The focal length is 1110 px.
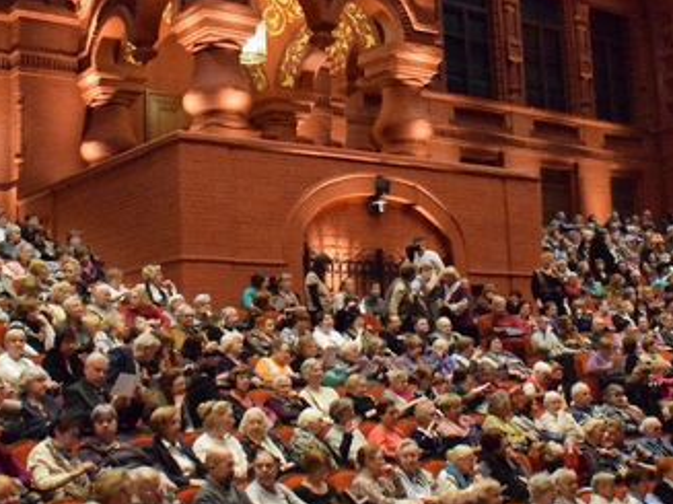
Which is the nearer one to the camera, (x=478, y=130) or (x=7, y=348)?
(x=7, y=348)

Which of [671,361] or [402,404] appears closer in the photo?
[402,404]

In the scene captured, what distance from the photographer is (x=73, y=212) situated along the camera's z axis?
47.7 feet

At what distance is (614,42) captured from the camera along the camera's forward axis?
2432cm

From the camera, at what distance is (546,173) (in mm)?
22339

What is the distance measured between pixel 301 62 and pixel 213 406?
961cm

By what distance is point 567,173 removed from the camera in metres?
22.7

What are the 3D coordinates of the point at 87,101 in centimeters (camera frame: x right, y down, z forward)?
(-352, -213, 1553)

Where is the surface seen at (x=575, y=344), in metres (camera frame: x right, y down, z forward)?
(2.76, 1.07, 12.95)

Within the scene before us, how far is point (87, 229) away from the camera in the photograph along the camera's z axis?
14119mm

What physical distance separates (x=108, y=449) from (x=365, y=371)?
3.93 meters

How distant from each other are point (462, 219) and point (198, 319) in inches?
210

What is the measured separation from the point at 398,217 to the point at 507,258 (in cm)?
179

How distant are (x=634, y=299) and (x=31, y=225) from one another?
8177mm

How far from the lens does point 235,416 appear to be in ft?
27.1

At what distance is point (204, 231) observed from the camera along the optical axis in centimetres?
1225

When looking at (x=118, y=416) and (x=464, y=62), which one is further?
(x=464, y=62)

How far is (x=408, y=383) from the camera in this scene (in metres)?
10.0

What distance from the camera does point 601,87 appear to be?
23.9 m

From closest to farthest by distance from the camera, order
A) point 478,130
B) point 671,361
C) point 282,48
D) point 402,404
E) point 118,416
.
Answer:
point 118,416 < point 402,404 < point 671,361 < point 282,48 < point 478,130

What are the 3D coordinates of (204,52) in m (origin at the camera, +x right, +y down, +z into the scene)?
(-1.58, -2.40, 13.22)

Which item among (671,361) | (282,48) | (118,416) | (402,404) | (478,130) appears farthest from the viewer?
(478,130)

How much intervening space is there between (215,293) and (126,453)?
586 cm
